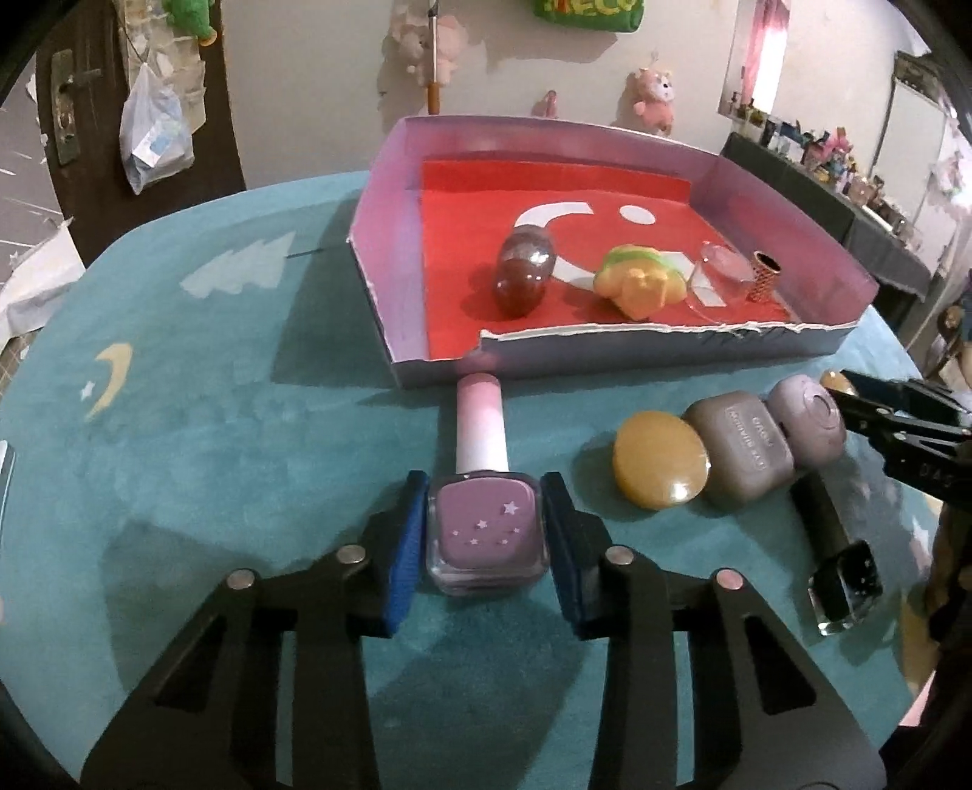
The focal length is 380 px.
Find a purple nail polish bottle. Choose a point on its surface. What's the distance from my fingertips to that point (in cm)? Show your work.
Where the fingertips would meet: pixel (481, 485), depth ≈ 13.1 cm
Purple nail polish bottle: pixel (484, 533), depth ≈ 9.9 cm
Forward = object depth - fingertip depth = 9.9 - 13.1 = -3.2 cm
Right of the fingertips ≈ 0.1 cm
Down from the fingertips ≈ 0.6 cm
Straight-line distance = √(forward² + right² + down²) = √((-3.2)² + 0.1² + 0.6²) = 3.3 cm
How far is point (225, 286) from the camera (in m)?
0.197
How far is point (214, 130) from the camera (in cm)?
71.7
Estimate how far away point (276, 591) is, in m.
0.065
